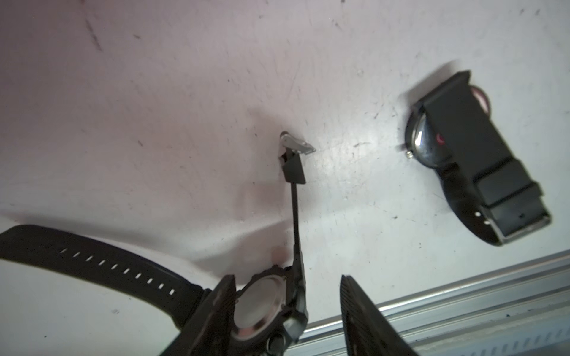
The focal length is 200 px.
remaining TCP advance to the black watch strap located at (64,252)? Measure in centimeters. Close to 1.4 cm.
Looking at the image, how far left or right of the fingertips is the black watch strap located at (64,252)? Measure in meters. About 0.117 m to the left, I think.
